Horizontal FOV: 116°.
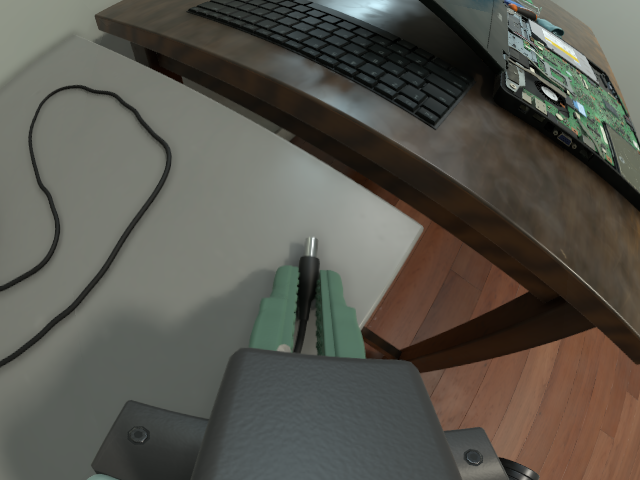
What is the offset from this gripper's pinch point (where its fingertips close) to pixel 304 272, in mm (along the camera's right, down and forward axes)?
(-1, -5, -2)

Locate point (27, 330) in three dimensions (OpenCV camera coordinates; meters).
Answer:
(-0.193, 0.060, 0.139)

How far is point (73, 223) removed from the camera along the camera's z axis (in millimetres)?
177

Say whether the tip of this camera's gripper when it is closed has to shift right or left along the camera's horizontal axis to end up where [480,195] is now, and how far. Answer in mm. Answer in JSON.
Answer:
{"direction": "right", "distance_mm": 111}

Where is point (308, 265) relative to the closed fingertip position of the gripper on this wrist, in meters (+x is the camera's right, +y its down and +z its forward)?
(0.001, -0.009, 0.000)

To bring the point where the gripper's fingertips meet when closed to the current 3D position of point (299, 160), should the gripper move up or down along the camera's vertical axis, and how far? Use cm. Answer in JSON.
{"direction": "up", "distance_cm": 7.9}

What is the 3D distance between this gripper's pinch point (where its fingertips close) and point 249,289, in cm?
3.4

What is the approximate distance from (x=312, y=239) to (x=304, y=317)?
4.4 cm

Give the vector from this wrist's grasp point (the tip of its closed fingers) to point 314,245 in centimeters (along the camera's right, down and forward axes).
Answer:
(0.4, -1.9, 0.8)

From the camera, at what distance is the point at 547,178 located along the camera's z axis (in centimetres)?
20.6

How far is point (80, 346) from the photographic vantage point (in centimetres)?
14.3

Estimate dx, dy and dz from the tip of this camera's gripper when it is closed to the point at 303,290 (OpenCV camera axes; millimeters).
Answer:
(-2, 3, -6)

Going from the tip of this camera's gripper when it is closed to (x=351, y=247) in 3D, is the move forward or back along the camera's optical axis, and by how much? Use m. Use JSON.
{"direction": "forward", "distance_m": 0.026}

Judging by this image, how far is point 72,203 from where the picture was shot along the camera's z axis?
184mm

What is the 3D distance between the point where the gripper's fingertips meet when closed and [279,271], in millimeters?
19

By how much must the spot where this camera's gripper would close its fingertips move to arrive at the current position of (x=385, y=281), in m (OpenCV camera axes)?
(0.046, 0.002, 0.018)

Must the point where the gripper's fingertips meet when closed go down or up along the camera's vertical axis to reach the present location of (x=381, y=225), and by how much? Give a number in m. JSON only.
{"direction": "up", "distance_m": 0.032}

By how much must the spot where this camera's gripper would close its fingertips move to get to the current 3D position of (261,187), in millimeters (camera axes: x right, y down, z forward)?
(-32, -57, 39)
